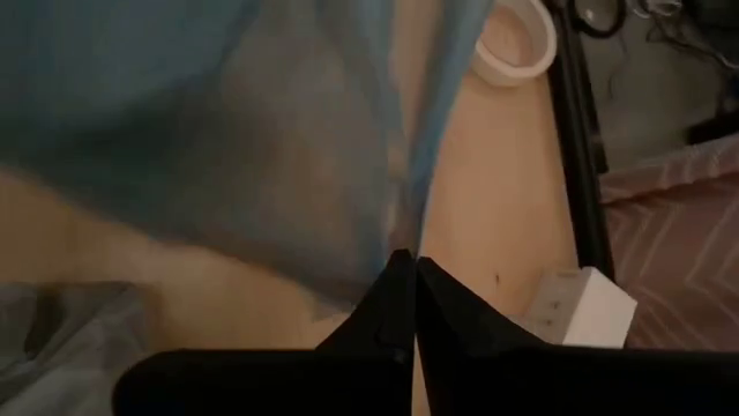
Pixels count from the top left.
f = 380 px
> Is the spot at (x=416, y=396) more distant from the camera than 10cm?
Yes.
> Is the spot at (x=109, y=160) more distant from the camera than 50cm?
No.
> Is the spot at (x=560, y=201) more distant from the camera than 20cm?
Yes.
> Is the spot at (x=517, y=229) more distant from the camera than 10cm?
Yes.
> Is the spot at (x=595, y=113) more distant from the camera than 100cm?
Yes.
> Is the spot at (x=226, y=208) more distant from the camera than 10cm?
Yes.
